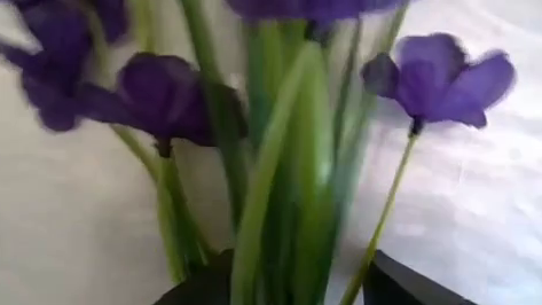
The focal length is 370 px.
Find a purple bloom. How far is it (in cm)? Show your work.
Position in the image: (156, 103)
Endpoints: (92, 118), (202, 93)
Size in the image = √((202 − 92)² + (118 − 93)²) = 113 px
True size ≈ 3.0 cm
Distance = focal length × true size / size in the image = 370 × 3.0 / 113 = 9.8 cm
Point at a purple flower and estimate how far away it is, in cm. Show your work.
Position in the image: (444, 87)
Endpoints: (373, 59), (499, 99)
Size in the image = √((499 − 373)² + (99 − 59)²) = 132 px
True size ≈ 3.5 cm
Distance = focal length × true size / size in the image = 370 × 3.5 / 132 = 9.8 cm
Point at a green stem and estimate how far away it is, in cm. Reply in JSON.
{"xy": [356, 281], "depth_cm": 10.6}
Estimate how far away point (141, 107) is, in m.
0.095
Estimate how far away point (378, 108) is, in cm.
9.8
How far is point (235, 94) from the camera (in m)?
0.098
